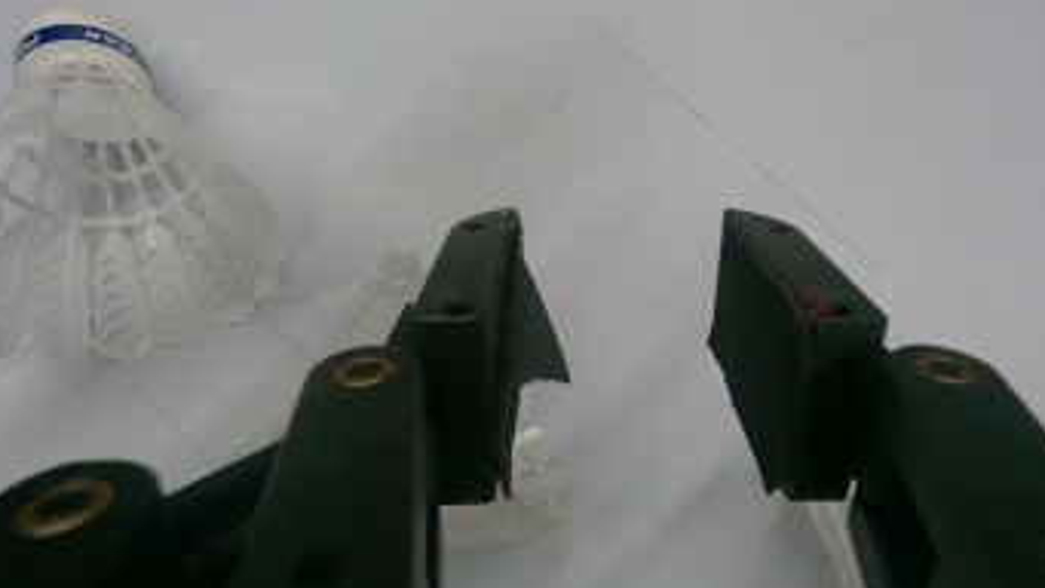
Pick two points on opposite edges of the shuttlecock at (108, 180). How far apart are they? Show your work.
True size ≈ 7.9 cm
Endpoints: (108, 19), (108, 356)
Apparent size = 356 - 19 = 337 px
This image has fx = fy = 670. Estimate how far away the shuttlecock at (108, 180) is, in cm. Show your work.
Depth = focal length * true size / apparent size = 670 * 7.9 / 337 = 15.7 cm
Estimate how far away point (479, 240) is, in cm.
10.4
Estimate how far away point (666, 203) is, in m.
0.180
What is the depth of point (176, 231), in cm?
16.3
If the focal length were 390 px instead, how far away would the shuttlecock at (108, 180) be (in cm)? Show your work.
Depth = focal length * true size / apparent size = 390 * 7.9 / 337 = 9.1 cm
